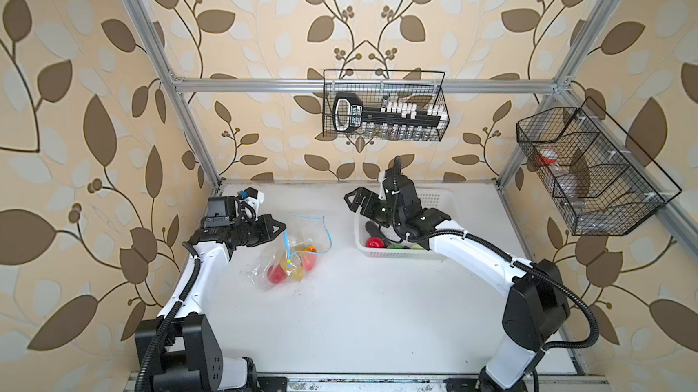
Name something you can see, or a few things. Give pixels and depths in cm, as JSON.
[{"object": "red toy tomato", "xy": [375, 242], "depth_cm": 96.6}, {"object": "red capped clear bottle", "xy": [547, 157], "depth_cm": 82.1}]
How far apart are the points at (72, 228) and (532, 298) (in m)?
0.855
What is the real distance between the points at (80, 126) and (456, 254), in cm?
81.5
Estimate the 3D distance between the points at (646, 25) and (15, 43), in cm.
126.8
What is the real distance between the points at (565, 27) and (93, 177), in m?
1.245
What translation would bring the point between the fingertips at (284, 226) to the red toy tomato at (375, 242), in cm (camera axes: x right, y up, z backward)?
26.7, -5.7, -12.9
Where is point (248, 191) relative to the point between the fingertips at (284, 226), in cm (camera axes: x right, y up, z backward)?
-8.0, 9.3, 6.7
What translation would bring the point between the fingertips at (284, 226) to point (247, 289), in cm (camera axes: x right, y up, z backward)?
-12.6, -19.3, -7.6
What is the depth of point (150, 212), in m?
0.863
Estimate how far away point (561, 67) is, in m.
0.896
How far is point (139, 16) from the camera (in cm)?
78.0
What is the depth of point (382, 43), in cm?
85.3
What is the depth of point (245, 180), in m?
1.261
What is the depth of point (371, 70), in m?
0.915
